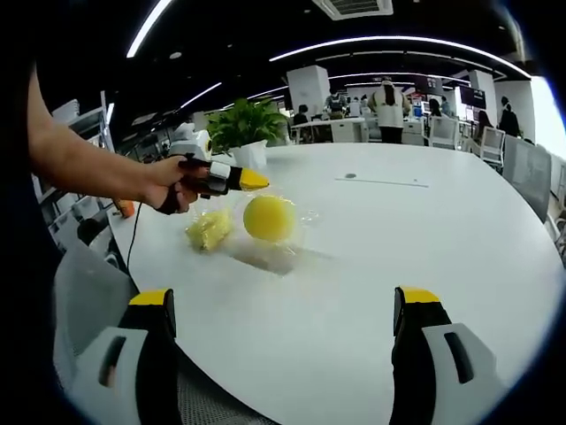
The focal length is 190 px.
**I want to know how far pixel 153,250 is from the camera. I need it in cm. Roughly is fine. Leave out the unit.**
39

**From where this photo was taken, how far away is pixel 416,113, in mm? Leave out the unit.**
3265

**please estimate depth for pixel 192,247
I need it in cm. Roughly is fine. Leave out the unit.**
38

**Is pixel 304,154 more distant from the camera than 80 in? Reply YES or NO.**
NO

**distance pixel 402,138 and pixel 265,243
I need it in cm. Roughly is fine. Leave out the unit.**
297

